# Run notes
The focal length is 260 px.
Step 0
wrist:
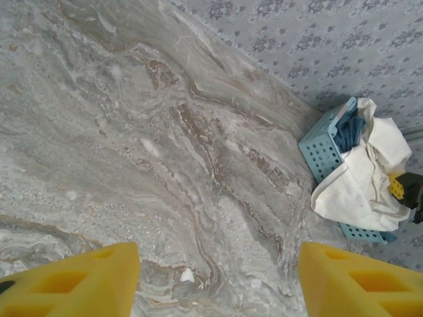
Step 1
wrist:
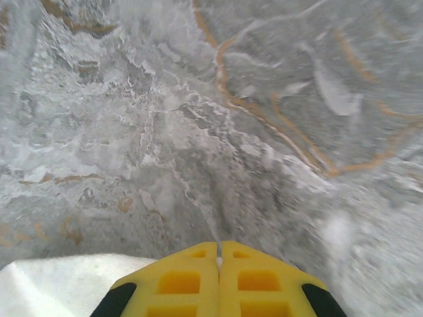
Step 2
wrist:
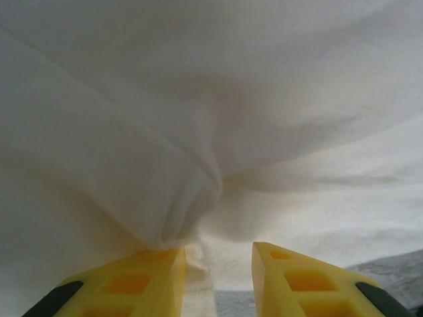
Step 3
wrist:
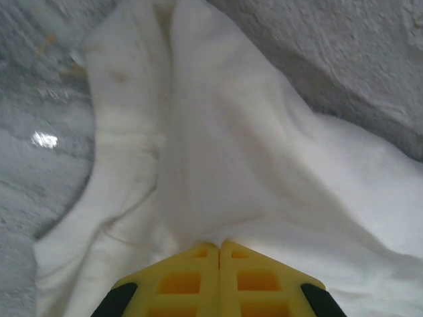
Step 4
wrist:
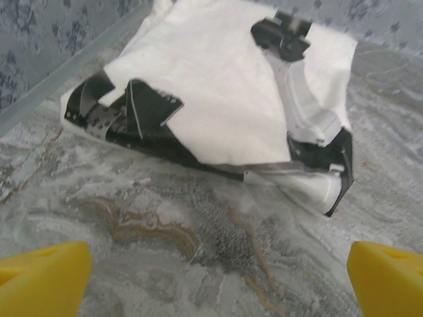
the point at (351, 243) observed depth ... 179 mm
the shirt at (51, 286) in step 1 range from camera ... 138 mm
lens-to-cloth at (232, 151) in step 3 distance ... 130 mm
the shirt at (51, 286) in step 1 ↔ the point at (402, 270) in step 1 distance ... 181 mm
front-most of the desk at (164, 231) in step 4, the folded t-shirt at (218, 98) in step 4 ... the desk
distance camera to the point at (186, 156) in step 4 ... 172 mm
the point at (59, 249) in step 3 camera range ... 161 mm
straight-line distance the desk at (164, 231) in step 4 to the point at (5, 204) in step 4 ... 98 mm
